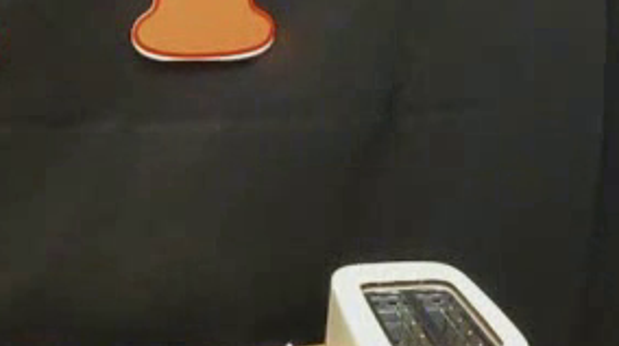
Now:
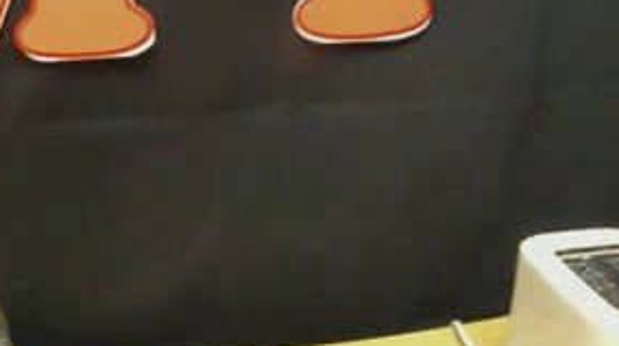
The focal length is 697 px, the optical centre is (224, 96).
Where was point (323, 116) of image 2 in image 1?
[155, 132]
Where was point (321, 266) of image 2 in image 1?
[152, 281]
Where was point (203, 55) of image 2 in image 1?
[42, 68]
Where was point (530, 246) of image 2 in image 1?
[340, 277]
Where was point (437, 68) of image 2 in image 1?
[277, 89]
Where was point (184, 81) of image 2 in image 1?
[22, 92]
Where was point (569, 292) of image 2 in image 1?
[360, 330]
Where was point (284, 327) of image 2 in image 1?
[119, 338]
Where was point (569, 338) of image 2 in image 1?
out of view
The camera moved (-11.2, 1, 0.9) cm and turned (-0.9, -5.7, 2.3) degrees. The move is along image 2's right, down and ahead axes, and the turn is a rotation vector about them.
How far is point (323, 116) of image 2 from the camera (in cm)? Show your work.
In image 1: (155, 132)
Lens distortion: small
Without the rotation = (155, 132) rotated by (0.9, 5.7, -2.3) degrees = (226, 122)
Shift in x = 226 - 323 = -97 px
Pixels from centre = 226 - 224 = 2 px
Depth = (focal length * move right - pixels from centre * move ahead) / shift = (697 * (-11.2) - 2 * 0.9) / (-97) = (-7806.4 - 1.8) / (-97) = -7808.2 / (-97) = 80.5 cm
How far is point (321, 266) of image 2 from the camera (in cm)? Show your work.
In image 1: (152, 281)
Lens distortion: too large to triangulate
Depth by eye ≈ 81.7 cm
